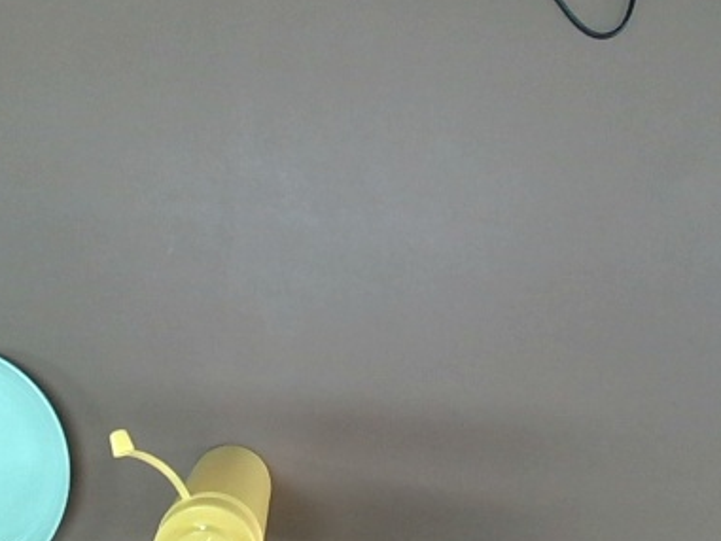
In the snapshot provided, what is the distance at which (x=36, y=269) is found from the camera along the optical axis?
563 mm

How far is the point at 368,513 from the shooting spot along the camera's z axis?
57.0 cm

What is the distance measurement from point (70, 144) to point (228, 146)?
0.404 ft

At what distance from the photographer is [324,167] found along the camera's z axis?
1.893 feet

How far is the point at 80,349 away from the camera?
562 mm

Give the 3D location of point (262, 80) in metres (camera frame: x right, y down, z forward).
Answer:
(-0.077, -0.147, 0.577)

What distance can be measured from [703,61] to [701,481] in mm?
330

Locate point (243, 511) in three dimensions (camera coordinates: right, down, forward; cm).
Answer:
(-6.9, 14.1, 41.6)

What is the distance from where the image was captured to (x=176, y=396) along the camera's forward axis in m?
0.56

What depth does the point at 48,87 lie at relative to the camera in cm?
56.8

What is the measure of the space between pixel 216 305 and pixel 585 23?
361mm

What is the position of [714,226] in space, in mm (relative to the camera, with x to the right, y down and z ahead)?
(276, -34, 592)

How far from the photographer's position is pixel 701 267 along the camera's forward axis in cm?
59.0

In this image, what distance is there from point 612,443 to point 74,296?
1.444ft

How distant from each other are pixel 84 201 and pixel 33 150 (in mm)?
57

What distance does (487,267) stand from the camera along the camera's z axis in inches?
22.88

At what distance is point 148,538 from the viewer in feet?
1.84

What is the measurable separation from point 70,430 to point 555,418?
384 mm
